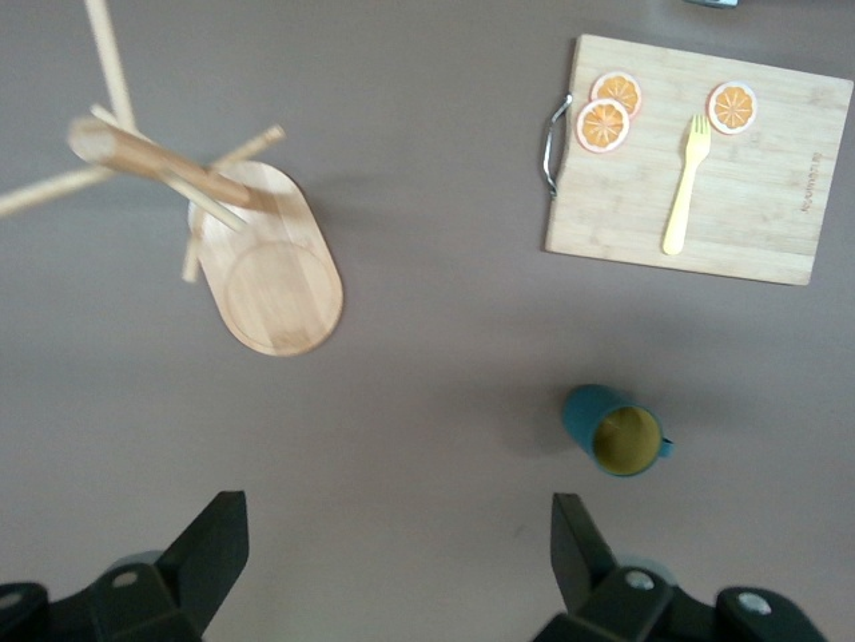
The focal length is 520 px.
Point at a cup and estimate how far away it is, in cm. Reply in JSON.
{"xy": [617, 431], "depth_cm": 61.4}
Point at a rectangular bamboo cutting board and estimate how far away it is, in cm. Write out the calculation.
Pixel: (762, 216)
Edge pixels: (672, 268), (709, 54)
Size in the image = √((709 − 672)² + (268 − 54)²) = 217 px
Physical size ≈ 24.0 cm
Distance = focal length × physical size / size in the image = 520 × 24.0 / 217 = 57.5 cm
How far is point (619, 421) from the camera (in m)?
0.616
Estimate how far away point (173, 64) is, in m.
0.550
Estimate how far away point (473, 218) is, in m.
0.597
